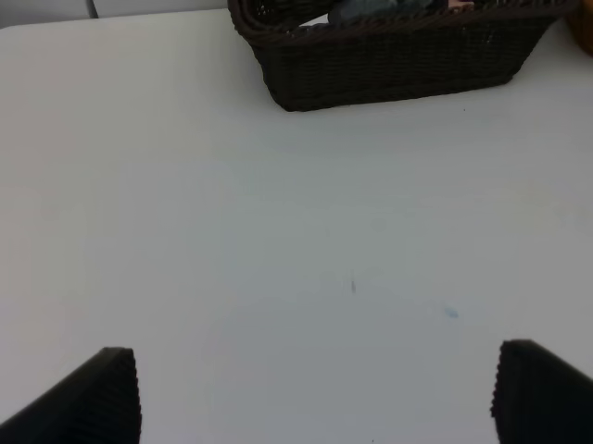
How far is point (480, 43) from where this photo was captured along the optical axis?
44.2cm

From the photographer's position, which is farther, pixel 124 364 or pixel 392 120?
pixel 392 120

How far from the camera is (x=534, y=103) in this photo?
50.2cm

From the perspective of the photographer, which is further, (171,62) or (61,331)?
(171,62)

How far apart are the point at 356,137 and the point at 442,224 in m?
0.115

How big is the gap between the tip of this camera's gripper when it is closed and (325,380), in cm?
23.4

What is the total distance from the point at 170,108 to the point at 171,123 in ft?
0.068

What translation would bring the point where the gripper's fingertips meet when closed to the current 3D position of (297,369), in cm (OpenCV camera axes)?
(-0.6, 6.1, 23.0)

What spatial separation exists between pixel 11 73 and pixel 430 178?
1.354 feet

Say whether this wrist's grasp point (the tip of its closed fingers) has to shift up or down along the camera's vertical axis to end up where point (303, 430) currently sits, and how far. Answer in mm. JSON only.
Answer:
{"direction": "down", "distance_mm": 90}

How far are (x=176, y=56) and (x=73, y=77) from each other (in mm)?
100

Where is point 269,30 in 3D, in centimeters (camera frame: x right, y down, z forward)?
(-2.3, -14.1, 40.6)

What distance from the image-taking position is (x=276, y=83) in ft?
1.532

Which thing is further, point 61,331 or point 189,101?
point 189,101

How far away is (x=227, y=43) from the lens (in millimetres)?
579

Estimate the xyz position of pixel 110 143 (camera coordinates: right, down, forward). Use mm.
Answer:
(-165, -70, 488)

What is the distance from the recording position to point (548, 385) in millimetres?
101

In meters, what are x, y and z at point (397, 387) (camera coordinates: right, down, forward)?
(0.059, 0.099, 0.344)

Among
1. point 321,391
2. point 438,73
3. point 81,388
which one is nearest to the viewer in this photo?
point 81,388

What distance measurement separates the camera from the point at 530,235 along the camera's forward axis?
0.411 meters

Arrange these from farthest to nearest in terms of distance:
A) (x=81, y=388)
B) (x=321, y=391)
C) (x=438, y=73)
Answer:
(x=438, y=73), (x=321, y=391), (x=81, y=388)

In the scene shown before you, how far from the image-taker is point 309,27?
1.338ft

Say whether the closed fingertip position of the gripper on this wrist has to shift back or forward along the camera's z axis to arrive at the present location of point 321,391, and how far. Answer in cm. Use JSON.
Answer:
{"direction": "forward", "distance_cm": 22.0}

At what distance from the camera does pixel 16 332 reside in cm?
37.5

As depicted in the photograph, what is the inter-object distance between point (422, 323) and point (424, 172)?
0.138 metres

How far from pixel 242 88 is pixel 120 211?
0.174 metres

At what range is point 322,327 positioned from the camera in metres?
0.371
